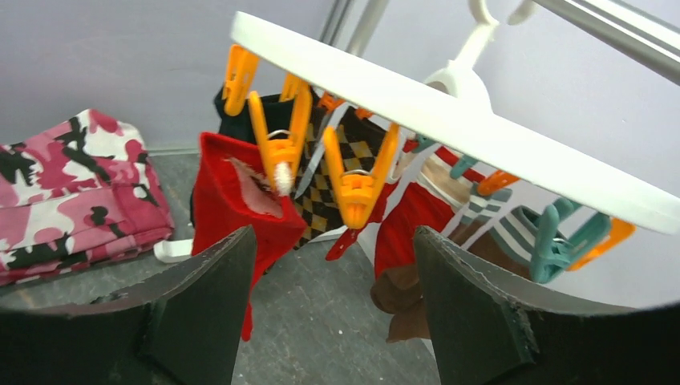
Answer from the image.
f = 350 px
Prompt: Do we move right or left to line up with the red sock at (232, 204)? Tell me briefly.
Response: Left.

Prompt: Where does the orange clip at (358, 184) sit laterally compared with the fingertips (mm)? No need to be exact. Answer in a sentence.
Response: I'd say 11 mm to the right.

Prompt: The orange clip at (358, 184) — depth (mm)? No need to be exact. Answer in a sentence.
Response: The camera is 165 mm from the orange clip at (358, 184).

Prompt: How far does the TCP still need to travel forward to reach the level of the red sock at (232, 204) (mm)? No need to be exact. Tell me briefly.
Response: Looks like 36 mm.

